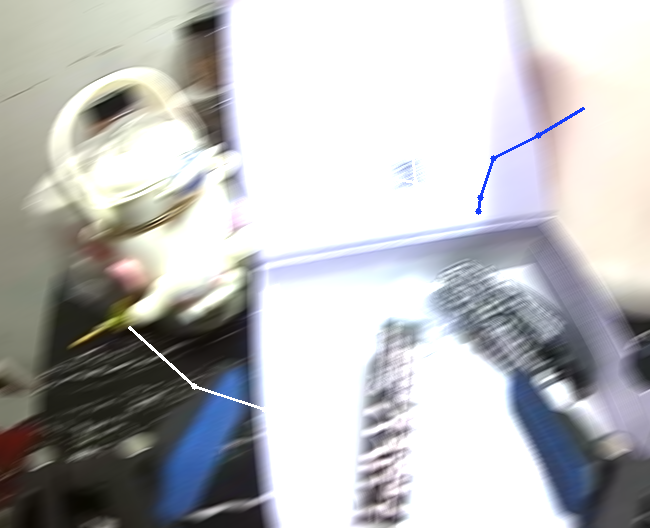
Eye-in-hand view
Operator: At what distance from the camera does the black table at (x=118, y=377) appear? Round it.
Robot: 11 in
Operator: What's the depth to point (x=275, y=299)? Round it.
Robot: 11 in
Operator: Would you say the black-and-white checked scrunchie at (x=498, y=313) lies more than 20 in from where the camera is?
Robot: no
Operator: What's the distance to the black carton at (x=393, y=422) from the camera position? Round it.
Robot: 7 in
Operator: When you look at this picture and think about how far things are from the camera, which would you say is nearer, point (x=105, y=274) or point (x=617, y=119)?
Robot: point (x=617, y=119)
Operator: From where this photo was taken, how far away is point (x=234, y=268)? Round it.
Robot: 9 in
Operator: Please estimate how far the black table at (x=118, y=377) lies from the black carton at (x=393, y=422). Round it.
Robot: 9 in
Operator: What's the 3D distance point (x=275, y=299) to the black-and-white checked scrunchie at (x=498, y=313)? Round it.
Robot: 6 in
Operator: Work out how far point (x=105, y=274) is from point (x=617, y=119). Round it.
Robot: 15 in
